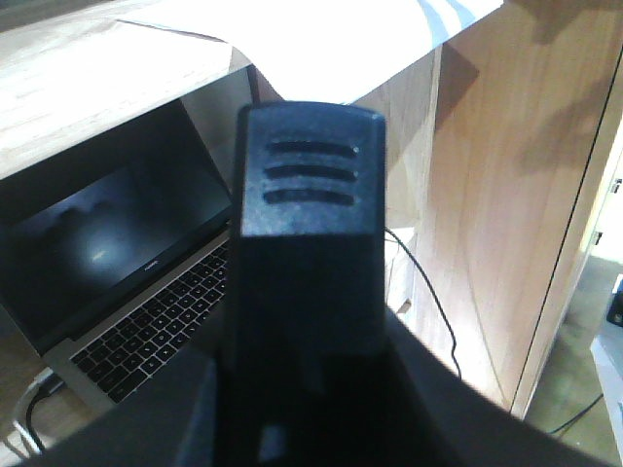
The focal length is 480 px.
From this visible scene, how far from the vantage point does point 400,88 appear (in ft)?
1.973

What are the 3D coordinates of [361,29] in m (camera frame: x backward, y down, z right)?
(-0.366, -0.138, 0.048)

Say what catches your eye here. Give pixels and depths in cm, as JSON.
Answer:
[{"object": "black stapler", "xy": [310, 175], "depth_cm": 9.4}, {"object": "side wall", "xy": [506, 195], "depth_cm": 76.1}]

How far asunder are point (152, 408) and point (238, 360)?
0.018 metres

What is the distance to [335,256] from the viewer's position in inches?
3.57

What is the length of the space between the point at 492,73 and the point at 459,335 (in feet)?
1.848

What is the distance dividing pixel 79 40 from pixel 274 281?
0.340 meters

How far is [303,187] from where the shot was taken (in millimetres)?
93

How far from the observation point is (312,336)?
8.7cm

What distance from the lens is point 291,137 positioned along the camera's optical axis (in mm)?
97

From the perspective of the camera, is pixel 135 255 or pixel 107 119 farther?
pixel 135 255

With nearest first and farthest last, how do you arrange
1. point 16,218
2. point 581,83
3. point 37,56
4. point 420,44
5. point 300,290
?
point 300,290 < point 37,56 < point 420,44 < point 16,218 < point 581,83

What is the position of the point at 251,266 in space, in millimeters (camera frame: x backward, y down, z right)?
(-90, 10, -9)

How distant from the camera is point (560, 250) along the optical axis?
76.0 cm

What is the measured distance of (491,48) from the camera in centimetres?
65.8

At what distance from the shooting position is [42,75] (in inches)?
11.96

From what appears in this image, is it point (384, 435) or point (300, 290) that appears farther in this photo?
point (300, 290)

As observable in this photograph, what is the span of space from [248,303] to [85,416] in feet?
1.573
